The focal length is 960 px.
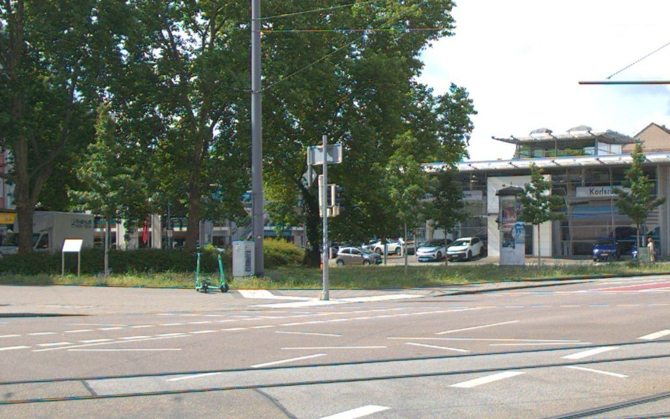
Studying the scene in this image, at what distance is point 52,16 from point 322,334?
88.1 ft

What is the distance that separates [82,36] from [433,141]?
835 inches

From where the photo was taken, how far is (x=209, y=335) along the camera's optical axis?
16.3 m

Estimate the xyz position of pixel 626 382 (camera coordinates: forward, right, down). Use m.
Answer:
(10.07, 3.13, 1.77)

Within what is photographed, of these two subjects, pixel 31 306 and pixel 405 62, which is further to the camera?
pixel 405 62

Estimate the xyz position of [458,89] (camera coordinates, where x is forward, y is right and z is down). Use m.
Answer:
(56.00, 7.26, -6.69)

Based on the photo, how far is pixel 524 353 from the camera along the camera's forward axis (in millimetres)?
12888

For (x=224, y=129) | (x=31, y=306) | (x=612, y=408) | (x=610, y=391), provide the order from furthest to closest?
(x=224, y=129), (x=31, y=306), (x=610, y=391), (x=612, y=408)

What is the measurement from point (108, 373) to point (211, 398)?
2.70 m

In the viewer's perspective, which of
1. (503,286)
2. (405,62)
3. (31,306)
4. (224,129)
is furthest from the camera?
(405,62)

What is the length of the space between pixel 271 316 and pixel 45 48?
3091 centimetres

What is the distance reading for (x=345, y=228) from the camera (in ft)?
177

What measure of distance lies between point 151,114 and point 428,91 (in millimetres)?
15430

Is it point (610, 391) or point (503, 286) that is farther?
point (503, 286)

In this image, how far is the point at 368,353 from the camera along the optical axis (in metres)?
13.2

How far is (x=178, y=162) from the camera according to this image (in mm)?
52469

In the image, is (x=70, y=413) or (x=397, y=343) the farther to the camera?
(x=397, y=343)

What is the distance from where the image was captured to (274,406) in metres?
8.98

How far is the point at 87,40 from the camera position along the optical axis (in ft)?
136

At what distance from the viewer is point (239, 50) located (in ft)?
144

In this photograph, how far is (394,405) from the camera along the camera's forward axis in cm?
879

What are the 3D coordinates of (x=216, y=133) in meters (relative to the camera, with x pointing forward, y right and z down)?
(48.84, -5.91, -3.62)

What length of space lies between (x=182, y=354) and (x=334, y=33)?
113 feet
